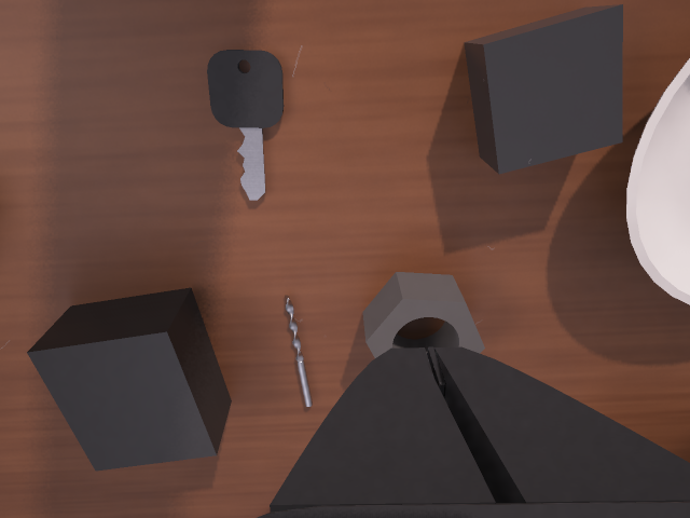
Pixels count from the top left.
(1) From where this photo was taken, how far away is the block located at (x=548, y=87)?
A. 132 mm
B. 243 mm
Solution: A
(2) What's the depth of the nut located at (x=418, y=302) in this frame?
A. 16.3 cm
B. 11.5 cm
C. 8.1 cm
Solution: A
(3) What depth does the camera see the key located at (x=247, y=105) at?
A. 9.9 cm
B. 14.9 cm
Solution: B
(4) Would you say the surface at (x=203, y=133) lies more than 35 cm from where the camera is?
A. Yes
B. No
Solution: B
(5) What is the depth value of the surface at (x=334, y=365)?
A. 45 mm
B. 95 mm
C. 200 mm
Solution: C
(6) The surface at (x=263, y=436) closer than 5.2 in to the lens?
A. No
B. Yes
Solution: A
